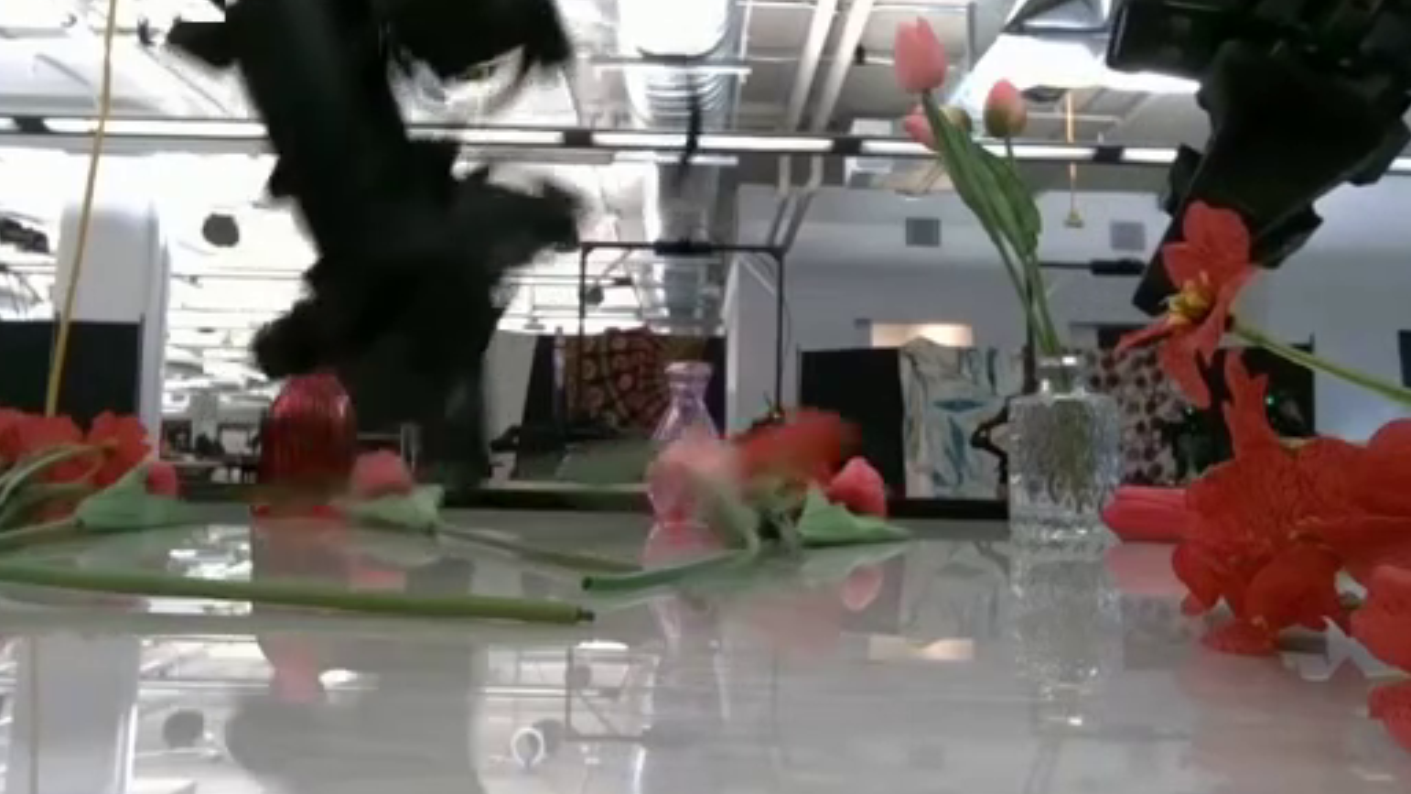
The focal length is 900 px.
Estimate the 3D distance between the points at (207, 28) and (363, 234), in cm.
10.7
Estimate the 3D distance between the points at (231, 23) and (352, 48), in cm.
4.5
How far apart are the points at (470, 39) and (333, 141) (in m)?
0.066
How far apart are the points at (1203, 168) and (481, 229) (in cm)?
24.3
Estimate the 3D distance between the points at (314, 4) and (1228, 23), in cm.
34.4
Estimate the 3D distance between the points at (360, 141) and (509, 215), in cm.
8.8
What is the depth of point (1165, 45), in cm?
35.7
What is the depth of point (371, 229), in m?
0.337
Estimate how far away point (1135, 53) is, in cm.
36.8
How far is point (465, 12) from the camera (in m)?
0.341
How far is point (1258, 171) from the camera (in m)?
0.299
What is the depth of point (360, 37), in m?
0.351
